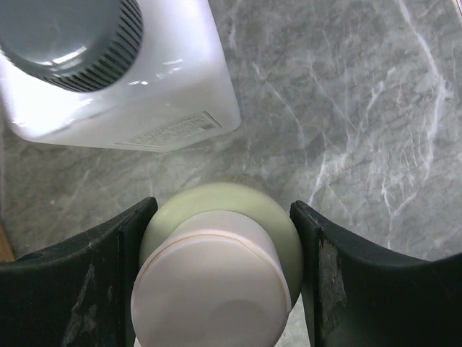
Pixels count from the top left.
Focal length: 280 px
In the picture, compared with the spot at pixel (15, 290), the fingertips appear higher.
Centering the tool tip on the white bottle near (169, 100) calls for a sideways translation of 0.020 meters to the left.
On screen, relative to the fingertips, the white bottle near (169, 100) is higher.
